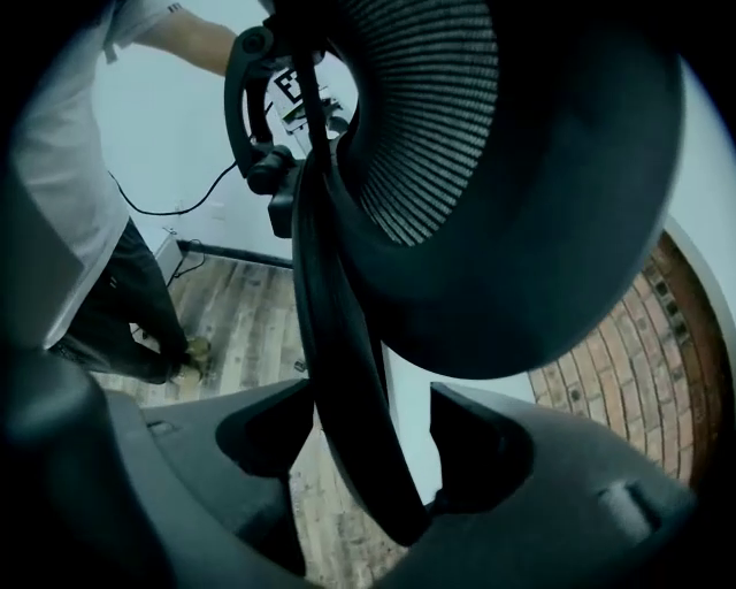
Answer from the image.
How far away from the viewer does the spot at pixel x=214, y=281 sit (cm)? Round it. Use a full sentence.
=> The spot at pixel x=214, y=281 lies at roughly 95 centimeters from the camera.
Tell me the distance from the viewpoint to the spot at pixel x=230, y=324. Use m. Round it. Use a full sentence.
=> From the lens, the spot at pixel x=230, y=324 is about 0.88 meters away.
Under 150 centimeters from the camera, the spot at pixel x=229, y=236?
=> Yes
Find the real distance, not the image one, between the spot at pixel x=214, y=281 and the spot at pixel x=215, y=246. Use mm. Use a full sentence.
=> The segment joining the spot at pixel x=214, y=281 and the spot at pixel x=215, y=246 has a length of 251 millimeters.
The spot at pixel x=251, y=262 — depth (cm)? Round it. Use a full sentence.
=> The estimated depth of the spot at pixel x=251, y=262 from the camera is 115 centimeters.
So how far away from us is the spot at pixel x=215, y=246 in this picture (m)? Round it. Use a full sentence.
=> The range from the camera to the spot at pixel x=215, y=246 is 0.97 meters.
